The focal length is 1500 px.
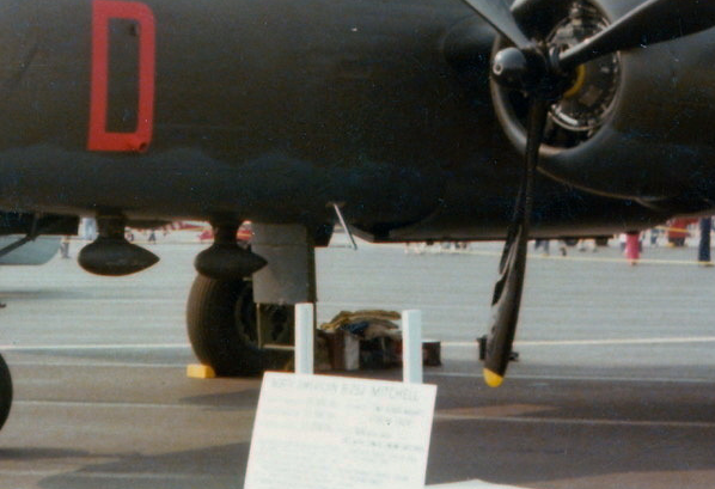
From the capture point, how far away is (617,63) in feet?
31.0

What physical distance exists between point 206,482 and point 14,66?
8.81 ft

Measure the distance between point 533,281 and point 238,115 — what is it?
24.4m

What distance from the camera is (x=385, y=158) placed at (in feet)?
34.1

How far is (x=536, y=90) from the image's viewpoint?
9.47 meters

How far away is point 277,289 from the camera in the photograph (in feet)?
36.5

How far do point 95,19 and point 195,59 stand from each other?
715mm

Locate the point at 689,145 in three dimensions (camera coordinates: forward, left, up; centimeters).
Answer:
(947, -210, 63)

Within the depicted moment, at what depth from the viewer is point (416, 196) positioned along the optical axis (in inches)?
426

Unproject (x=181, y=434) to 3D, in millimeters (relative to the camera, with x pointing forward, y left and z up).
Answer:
(10402, 1215, -1305)

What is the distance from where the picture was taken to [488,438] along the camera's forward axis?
10.3m

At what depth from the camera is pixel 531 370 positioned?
1478 cm

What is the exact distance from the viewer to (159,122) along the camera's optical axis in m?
9.39

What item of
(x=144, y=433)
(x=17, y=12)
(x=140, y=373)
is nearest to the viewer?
(x=17, y=12)

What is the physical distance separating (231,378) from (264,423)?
238 inches

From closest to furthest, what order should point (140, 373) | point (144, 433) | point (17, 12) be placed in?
1. point (17, 12)
2. point (144, 433)
3. point (140, 373)

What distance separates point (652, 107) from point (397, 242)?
3.03 m

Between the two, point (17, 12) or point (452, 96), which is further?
point (452, 96)

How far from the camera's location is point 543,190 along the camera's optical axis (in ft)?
37.5

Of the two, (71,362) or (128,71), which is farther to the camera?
(71,362)

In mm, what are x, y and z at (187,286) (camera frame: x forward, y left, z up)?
(33005, 3747, -914)

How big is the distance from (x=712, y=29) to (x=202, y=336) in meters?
6.07

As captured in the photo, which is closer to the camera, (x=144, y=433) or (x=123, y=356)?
(x=144, y=433)
